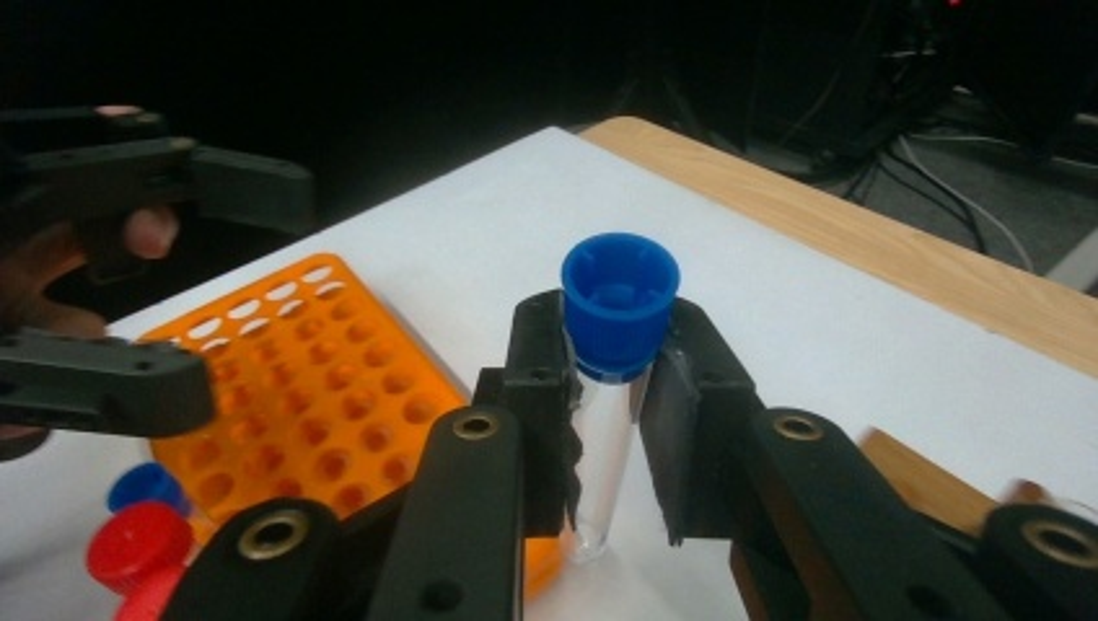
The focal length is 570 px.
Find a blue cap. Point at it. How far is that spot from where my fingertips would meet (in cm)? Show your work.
Where the fingertips would meet: pixel (592, 342), depth ≈ 11.2 cm
Blue cap: pixel (620, 270), depth ≈ 7.1 cm
Forward = object depth - fingertip depth = 7.1 - 11.2 = -4.1 cm
Right of the fingertips ≈ 0.0 cm
Down from the fingertips ≈ -1.2 cm
Straight-line distance = √(forward² + right² + down²) = √((-4.1)² + 0.0² + (-1.2)²) = 4.3 cm
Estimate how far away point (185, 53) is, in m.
0.792
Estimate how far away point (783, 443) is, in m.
0.065
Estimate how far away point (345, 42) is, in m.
0.976
